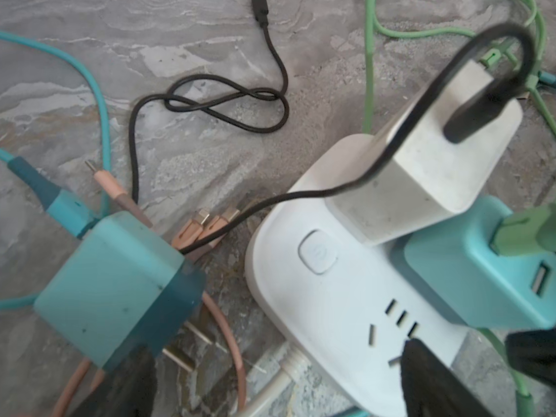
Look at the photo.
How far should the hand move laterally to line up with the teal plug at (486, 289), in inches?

right by 2.8 in

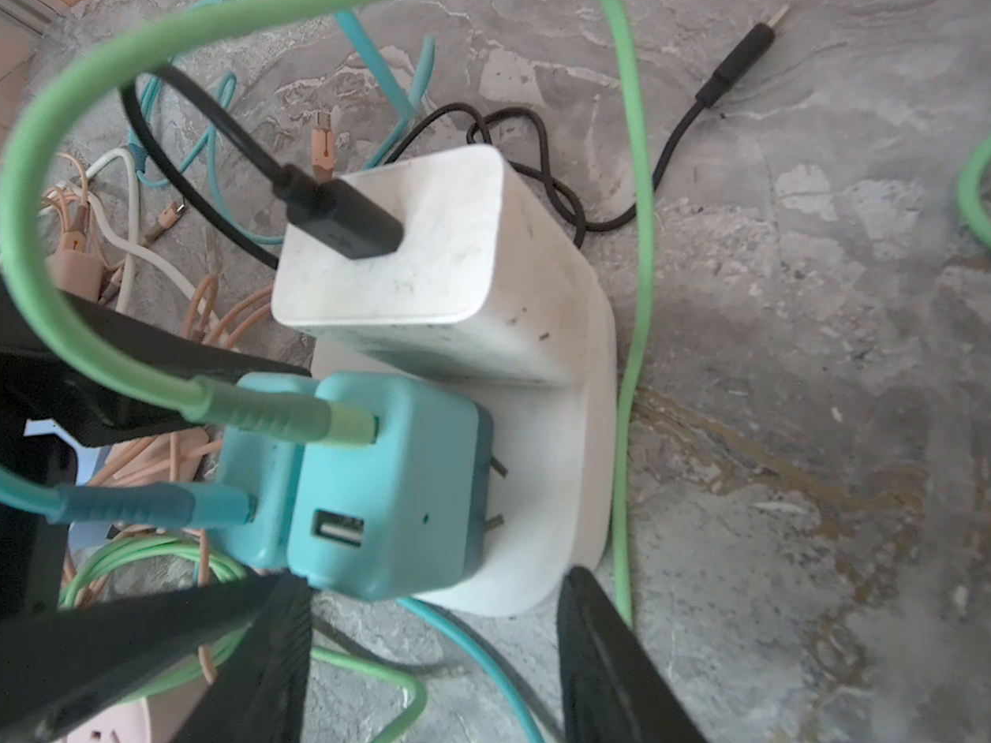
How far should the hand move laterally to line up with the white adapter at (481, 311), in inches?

right by 0.4 in

